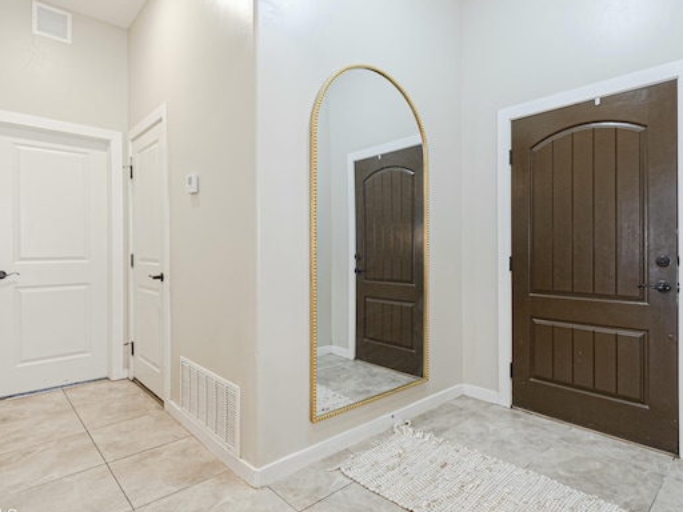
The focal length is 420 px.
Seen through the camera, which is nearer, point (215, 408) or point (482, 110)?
point (215, 408)

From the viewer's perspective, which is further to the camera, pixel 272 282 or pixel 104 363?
pixel 104 363

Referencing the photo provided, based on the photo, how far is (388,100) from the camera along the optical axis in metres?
2.63

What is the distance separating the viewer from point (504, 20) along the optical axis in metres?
2.93

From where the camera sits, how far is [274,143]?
205 centimetres

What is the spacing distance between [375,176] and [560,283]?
137 centimetres

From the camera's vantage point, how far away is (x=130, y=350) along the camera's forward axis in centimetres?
364

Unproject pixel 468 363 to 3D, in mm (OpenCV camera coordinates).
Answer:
(968, 815, 3133)

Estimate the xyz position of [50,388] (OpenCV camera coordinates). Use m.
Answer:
(-2.31, 1.05, 3.36)

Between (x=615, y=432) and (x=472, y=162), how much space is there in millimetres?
1973

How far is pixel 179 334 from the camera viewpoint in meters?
2.77

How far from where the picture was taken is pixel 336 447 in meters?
2.28

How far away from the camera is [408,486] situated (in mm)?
1933

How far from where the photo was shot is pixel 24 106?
10.5 feet

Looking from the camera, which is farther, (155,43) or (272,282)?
(155,43)

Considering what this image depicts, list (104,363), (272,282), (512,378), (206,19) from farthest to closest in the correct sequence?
(104,363) > (512,378) > (206,19) > (272,282)

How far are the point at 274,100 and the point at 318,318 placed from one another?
1124mm

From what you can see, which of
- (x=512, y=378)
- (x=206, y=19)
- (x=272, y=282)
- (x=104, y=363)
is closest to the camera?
(x=272, y=282)

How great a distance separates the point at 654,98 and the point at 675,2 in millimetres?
501

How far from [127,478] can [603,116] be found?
3.24 m

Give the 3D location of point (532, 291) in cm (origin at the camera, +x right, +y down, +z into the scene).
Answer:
(129, 24, 278)

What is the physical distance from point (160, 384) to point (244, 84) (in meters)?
2.21

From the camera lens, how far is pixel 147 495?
1.90m
